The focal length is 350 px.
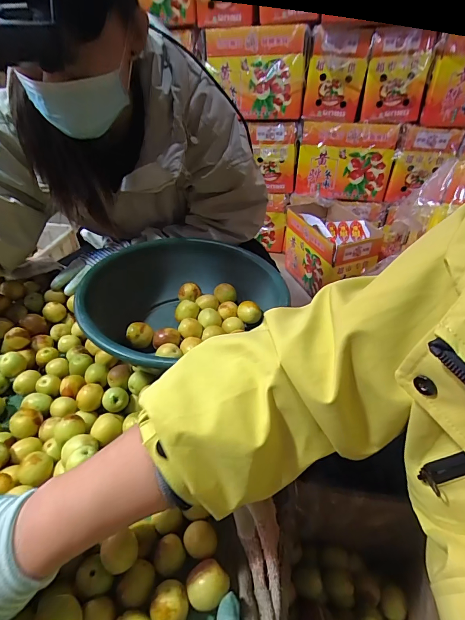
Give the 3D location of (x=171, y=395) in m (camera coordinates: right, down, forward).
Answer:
(-0.047, 0.065, 0.265)

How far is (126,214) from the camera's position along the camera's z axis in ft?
2.186

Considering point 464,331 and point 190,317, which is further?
point 190,317

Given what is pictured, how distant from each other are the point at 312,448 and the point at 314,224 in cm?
107.0

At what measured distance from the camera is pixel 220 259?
56.9cm

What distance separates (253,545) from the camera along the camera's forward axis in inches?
13.08

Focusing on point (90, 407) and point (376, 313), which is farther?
point (90, 407)

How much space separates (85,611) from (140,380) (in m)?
0.227

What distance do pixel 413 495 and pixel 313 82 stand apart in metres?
1.245

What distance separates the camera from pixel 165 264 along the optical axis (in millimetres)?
564

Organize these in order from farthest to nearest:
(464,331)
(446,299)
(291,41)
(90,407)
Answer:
(291,41), (90,407), (446,299), (464,331)

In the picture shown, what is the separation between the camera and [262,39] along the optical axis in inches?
39.67

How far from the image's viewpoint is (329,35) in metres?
1.040

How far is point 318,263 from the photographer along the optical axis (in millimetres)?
1221

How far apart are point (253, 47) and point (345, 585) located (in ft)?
4.248

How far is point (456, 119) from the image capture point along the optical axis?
1.103 meters

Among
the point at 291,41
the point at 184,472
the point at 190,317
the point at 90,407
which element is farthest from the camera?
the point at 291,41

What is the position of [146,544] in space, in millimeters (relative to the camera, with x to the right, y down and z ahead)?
(-82, 226, 335)

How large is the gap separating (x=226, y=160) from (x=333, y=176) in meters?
0.842

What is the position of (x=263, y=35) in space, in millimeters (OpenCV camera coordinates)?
(87, -784, 995)

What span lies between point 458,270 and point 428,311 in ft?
0.119

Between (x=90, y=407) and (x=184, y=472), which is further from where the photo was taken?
(x=90, y=407)

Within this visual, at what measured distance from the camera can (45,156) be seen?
0.537 m
